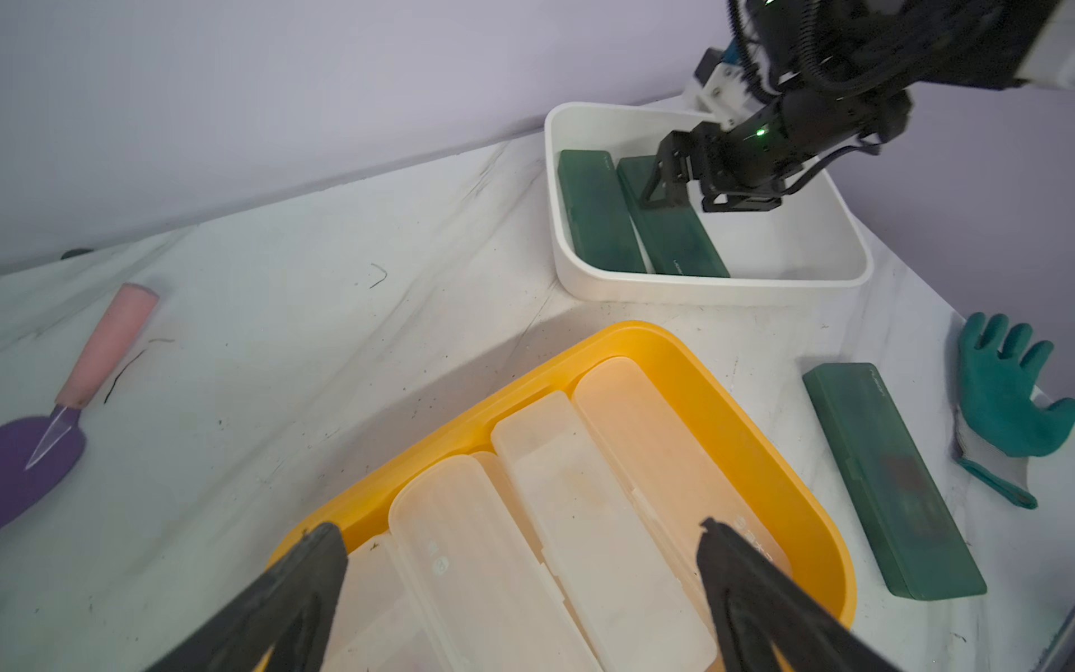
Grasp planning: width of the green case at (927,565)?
The width of the green case at (927,565) is 3.0 in.
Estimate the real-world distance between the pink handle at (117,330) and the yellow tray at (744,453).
From the pink handle at (117,330) to the yellow tray at (744,453) it is 21.0 in.
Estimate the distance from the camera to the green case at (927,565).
The green case at (927,565) appears at a camera distance of 12.5 in.
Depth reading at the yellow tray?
The yellow tray has a depth from the camera of 12.2 in.
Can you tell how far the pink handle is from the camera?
Seen from the camera, the pink handle lies at a depth of 12.5 in.
